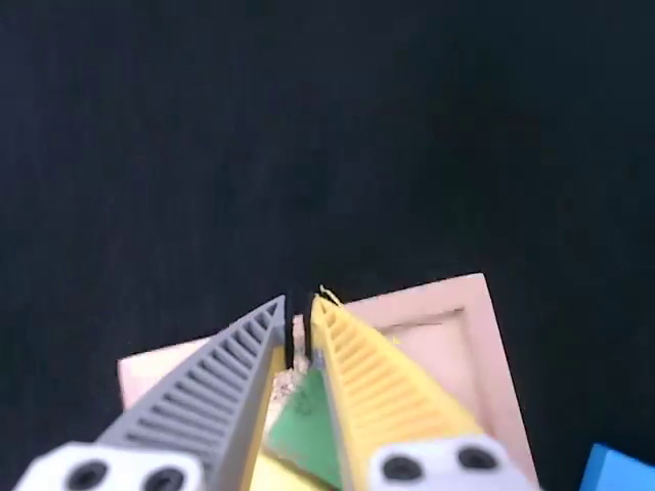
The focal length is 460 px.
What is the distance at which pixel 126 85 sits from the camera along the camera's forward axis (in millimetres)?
155

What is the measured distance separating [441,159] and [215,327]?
0.097 meters

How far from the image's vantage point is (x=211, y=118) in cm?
15.8

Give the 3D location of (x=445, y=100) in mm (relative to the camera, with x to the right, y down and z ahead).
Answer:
(47, -50, 169)

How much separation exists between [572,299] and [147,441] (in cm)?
14.9

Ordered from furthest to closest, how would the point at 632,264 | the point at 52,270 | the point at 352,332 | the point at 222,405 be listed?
the point at 632,264 → the point at 52,270 → the point at 352,332 → the point at 222,405

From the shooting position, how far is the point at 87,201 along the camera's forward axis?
14.9 cm

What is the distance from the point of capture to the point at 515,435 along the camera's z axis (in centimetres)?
15.1

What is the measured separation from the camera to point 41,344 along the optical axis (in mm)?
143

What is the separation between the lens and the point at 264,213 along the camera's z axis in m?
0.156

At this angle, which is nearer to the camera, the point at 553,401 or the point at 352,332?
the point at 352,332

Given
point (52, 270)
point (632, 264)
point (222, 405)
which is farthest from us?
point (632, 264)

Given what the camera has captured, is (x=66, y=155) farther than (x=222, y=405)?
Yes

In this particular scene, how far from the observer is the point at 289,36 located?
0.165 m

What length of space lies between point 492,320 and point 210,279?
0.095m

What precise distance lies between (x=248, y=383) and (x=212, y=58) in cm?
11.5

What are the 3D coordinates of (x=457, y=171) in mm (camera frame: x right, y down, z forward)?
(51, -24, 167)

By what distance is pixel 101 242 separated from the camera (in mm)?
148

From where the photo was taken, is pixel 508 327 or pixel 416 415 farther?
pixel 508 327

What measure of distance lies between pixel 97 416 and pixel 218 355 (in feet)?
0.219

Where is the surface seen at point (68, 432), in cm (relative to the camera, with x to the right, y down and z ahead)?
(-7.5, 5.8, 14.0)

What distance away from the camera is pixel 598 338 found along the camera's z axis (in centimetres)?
16.6

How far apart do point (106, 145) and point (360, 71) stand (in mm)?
90
